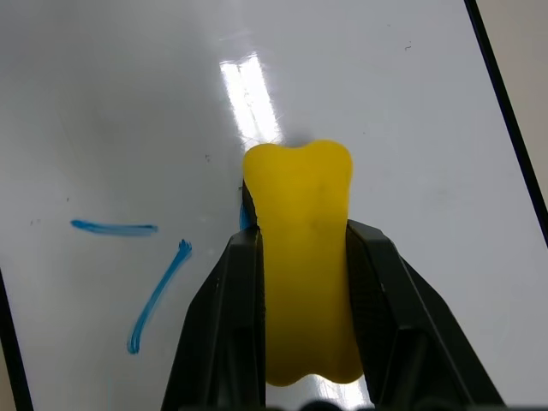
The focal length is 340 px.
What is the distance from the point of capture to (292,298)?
8.7cm

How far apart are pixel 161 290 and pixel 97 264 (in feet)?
0.07

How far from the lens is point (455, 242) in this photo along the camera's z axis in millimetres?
125

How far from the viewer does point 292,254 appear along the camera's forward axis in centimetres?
8.9

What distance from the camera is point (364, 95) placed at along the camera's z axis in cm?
12.3

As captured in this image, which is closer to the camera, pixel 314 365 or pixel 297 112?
pixel 314 365

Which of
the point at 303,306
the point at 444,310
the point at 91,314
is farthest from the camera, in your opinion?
the point at 91,314

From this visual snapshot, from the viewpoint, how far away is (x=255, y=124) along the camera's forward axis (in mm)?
118

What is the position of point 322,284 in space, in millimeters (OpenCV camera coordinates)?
(14, 21, 88)

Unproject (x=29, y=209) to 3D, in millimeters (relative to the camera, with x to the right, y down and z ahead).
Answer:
(-78, 1, 108)

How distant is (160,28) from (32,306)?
10.1cm

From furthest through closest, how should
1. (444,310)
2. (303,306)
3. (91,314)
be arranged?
1. (91,314)
2. (303,306)
3. (444,310)

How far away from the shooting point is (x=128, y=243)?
0.365 ft

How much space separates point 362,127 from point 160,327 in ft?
0.32

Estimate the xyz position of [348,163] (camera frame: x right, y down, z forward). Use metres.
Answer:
(0.022, -0.012, 0.094)

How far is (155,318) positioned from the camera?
0.366ft

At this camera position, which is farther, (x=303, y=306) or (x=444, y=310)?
(x=303, y=306)

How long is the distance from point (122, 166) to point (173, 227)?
26 millimetres

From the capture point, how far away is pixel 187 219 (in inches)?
4.48

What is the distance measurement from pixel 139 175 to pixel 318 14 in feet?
0.28

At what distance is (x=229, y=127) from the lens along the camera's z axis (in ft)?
0.38

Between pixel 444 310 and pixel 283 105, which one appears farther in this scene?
pixel 283 105
